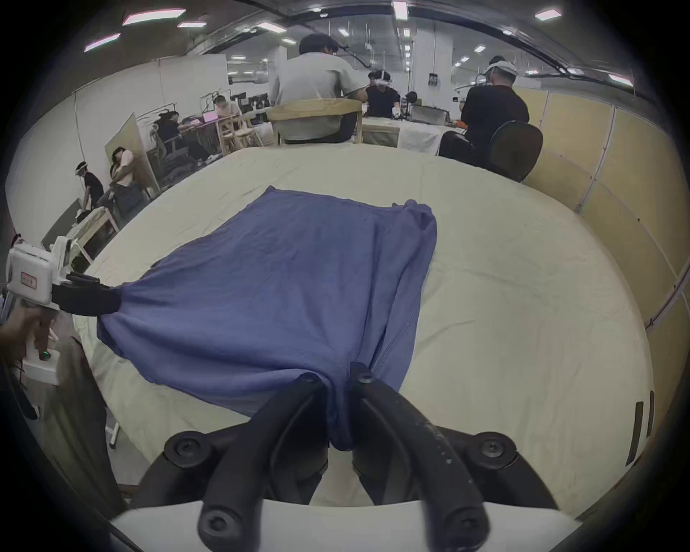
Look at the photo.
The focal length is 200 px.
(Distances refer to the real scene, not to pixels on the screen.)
(1) dist the spot at pixel column 224, row 174 to the spot at pixel column 486, row 291?
Solution: About 87.2 centimetres.
(2) Is the gap between the camera and the spot at pixel column 447, row 300 smaller than 14 centimetres?
Solution: No.
(3) The spot at pixel column 486, row 291 or the spot at pixel column 224, row 174: which one is farther away from the camera?
Solution: The spot at pixel column 224, row 174.
(4) Estimate the distance between the camera and the spot at pixel column 203, row 126.
Solution: About 222.8 centimetres.
(5) Work out how far the spot at pixel column 179, row 181 is from the camera's viewpoint.
Solution: About 226.2 centimetres.
